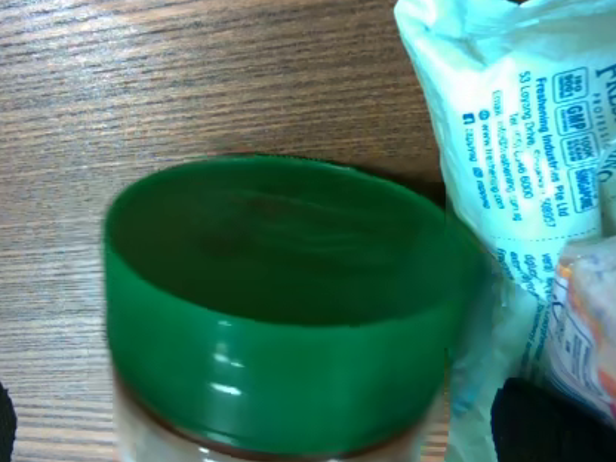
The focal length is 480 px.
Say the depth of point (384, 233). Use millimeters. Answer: Approximately 99 mm
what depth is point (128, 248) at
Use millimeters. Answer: Approximately 84 mm
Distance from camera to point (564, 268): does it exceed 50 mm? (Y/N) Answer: Y
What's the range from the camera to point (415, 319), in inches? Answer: Approximately 3.2 in
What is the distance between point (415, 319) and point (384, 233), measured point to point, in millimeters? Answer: Approximately 23 mm
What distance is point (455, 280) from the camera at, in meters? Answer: Approximately 0.092 m
